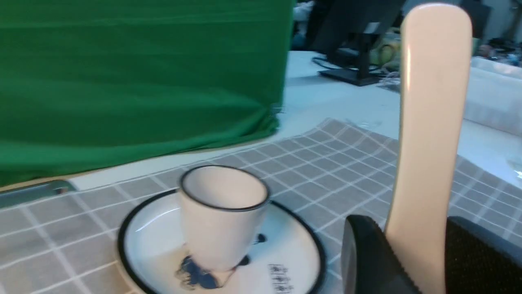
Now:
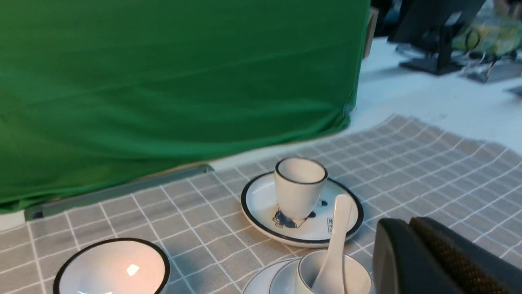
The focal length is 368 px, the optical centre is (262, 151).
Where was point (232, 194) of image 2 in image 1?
[103, 231]
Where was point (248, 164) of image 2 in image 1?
[137, 179]
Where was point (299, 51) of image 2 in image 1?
[216, 17]
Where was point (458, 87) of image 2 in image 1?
[381, 97]
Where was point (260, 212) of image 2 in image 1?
[153, 261]
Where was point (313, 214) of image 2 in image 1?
[246, 259]
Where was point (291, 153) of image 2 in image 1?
[204, 163]
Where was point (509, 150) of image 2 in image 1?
[465, 159]
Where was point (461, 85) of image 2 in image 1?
[384, 94]
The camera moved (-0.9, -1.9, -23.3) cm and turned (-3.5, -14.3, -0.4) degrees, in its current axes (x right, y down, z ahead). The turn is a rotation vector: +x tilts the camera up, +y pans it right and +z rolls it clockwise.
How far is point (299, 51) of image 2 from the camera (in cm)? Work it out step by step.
Match in image 1: (216, 17)
Lens distortion: small
With the camera's turn undone = (216, 17) rotated by (3.5, 14.3, 0.4) degrees = (309, -9)
Parallax in y = -9 - 51 = -60 px
Pixels from centre = -9 - 151 = -160 px
Depth = (focal length * move down - pixels from centre * move ahead) / parallax = (368 * (-1.9) - (-160) * (-23.3)) / (-60) = (-699.2 - 3728) / (-60) = -4427.2 / (-60) = 73.8 cm
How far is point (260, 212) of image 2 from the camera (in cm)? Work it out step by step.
Match in image 1: (153, 261)
Lens distortion: small
With the camera's turn undone = (153, 261) rotated by (3.5, 14.3, 0.4) degrees = (248, 233)
Parallax in y = 233 - 212 = 21 px
Pixels from centre = 233 - 151 = 82 px
Depth = (focal length * move down - pixels from centre * move ahead) / parallax = (368 * (-1.9) - 82 * (-23.3)) / 21 = (-699.2 - (-1910.6)) / 21 = 1211.4 / 21 = 57.7 cm
